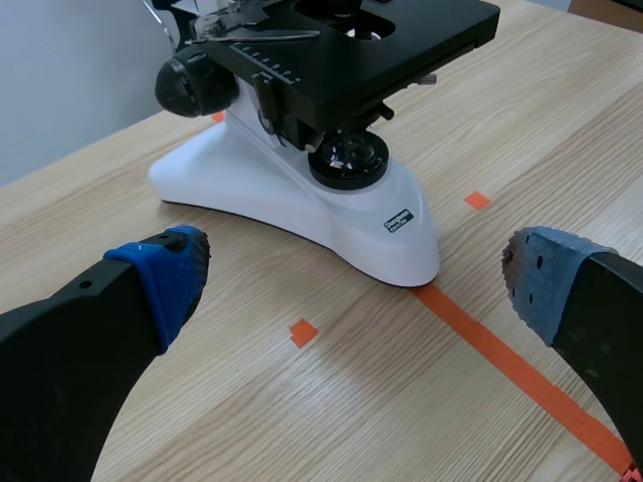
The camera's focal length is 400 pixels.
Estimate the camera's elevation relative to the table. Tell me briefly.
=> It's 0.289m up.
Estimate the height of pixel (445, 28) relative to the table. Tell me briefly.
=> Its height is 0.186m.
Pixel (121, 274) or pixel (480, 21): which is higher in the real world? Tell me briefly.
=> It's pixel (121, 274).
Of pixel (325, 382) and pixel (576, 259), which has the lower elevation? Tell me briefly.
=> It's pixel (325, 382).
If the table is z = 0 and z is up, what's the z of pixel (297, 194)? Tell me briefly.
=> Its height is 0.062m.
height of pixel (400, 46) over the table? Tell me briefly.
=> Its height is 0.186m.
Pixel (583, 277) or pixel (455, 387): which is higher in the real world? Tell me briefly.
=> Pixel (583, 277) is higher.
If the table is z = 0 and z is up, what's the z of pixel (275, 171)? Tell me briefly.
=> It's 0.065m up.
